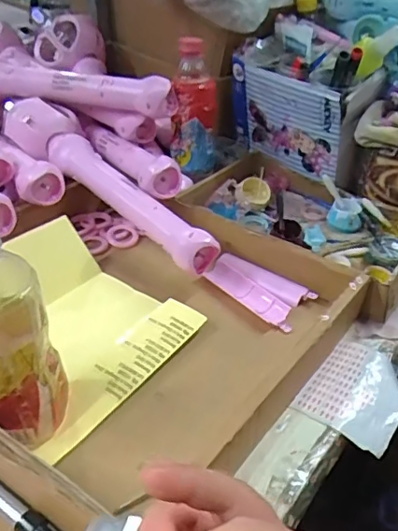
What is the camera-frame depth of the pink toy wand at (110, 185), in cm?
61.0
